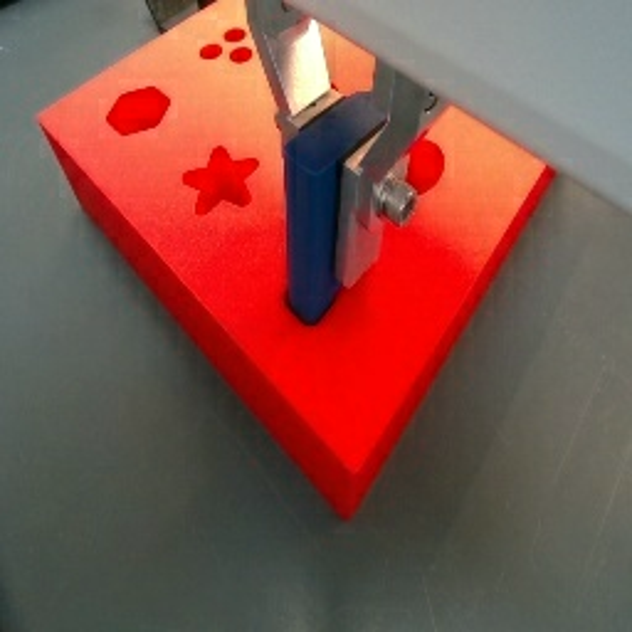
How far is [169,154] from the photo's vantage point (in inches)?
7.73

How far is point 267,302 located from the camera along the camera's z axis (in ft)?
0.508

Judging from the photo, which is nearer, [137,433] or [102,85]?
[137,433]

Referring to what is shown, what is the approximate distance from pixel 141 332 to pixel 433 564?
0.165 m

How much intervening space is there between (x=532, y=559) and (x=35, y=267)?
0.927ft

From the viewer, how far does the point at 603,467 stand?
6.74 inches

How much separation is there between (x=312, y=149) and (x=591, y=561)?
164 mm

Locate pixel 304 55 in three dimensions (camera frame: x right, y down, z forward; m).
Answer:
(-0.001, -0.059, 0.115)

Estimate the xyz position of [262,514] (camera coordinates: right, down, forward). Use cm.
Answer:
(-2.0, 6.3, 16.6)

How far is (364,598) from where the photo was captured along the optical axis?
15.1 centimetres

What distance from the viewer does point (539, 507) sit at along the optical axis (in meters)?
0.164

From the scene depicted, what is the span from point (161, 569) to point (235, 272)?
0.315ft

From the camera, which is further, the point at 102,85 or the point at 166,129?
the point at 102,85

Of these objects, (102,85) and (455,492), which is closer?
(455,492)

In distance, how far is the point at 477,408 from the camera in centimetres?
18.5

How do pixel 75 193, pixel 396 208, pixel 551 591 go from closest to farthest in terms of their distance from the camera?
1. pixel 396 208
2. pixel 551 591
3. pixel 75 193

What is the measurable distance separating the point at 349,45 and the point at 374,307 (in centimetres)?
15.2

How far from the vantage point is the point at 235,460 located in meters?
0.176

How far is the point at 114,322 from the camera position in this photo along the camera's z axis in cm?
21.1

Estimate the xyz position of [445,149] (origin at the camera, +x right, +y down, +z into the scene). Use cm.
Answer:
(6.9, -6.4, 19.4)

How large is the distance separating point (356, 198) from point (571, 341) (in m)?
0.157

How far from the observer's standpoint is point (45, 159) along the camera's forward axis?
276mm

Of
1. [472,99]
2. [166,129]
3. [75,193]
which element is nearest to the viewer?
[472,99]
